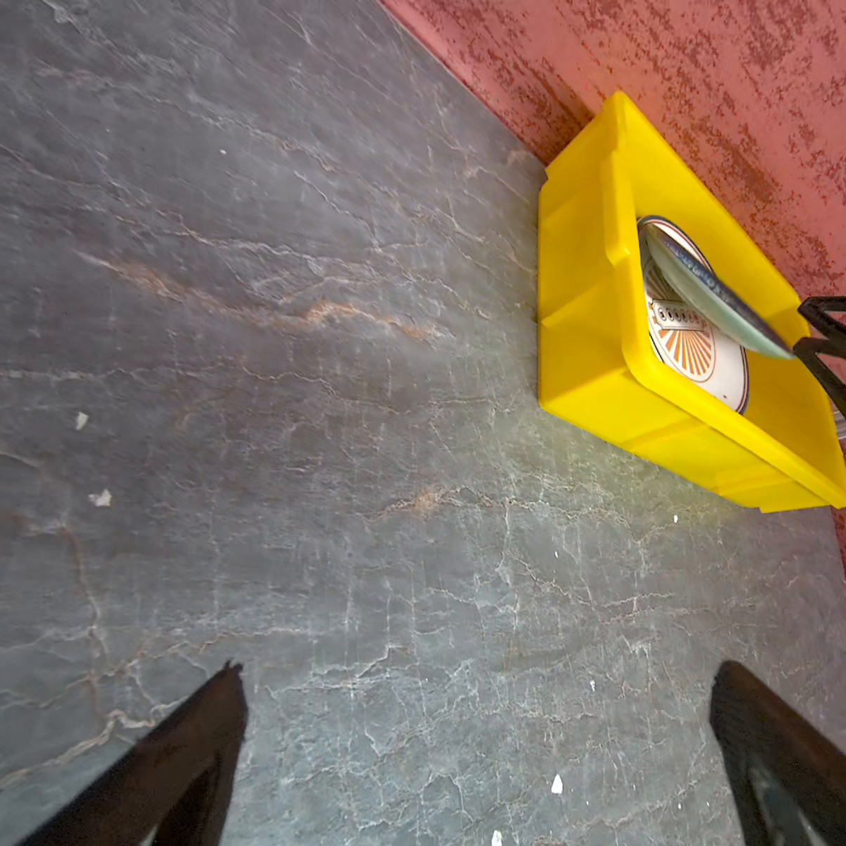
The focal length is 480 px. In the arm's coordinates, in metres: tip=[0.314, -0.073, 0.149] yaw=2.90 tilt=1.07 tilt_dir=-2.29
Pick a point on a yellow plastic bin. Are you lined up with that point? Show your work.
Yellow plastic bin: pixel (763, 456)
Where the gripper would land if it went straight down: (259, 669)
Gap right in the image ≈ 0.326 m
Gap up in the image ≈ 0.136 m
Image right, in the arm's axes = (cos(yaw), sin(yaw)) = (cos(2.90), sin(2.90)) = (-0.971, 0.239)
Image up, in the arm's axes = (-sin(yaw), cos(yaw)) = (-0.239, -0.971)
Move = gap right × image right + gap up × image up = 0.326 × (-0.971, 0.239) + 0.136 × (-0.239, -0.971) = (-0.349, -0.054) m
Target = tip + move = (0.314, -0.073) + (-0.349, -0.054) = (-0.035, -0.127) m
Length of the move = √((-0.349)² + (-0.054)²) = 0.353 m
Lined up (within 0.02 m)? 0.353 ≥ 0.02, so no
